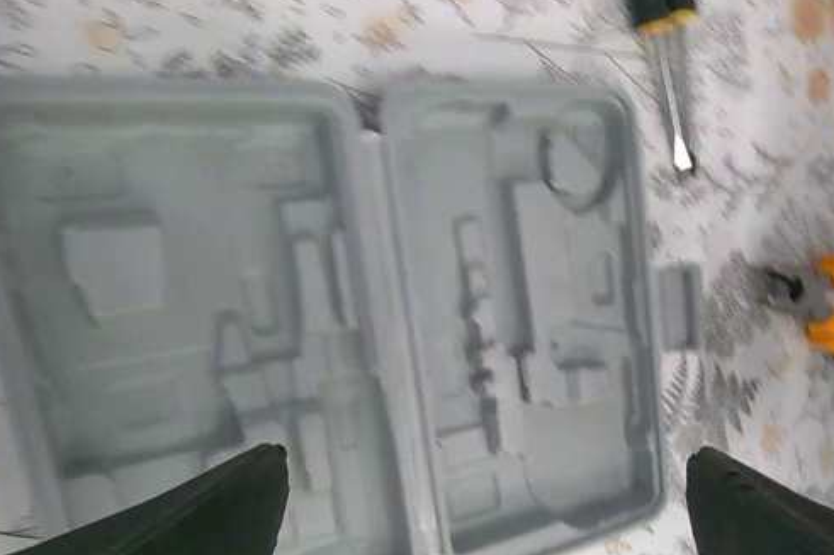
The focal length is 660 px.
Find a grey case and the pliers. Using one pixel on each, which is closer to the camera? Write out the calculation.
Grey case: at (218, 269), depth ≈ 23.6 cm
Pliers: at (799, 289), depth ≈ 36.8 cm
Depths: 23.6 < 36.8
Answer: grey case
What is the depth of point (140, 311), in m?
0.225
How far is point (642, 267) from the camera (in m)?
0.306
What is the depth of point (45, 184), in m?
0.209
